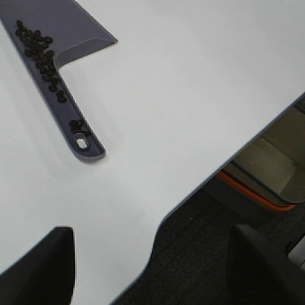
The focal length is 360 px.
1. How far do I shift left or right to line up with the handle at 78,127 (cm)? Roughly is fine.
left: 7
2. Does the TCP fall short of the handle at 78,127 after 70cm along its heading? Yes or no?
No
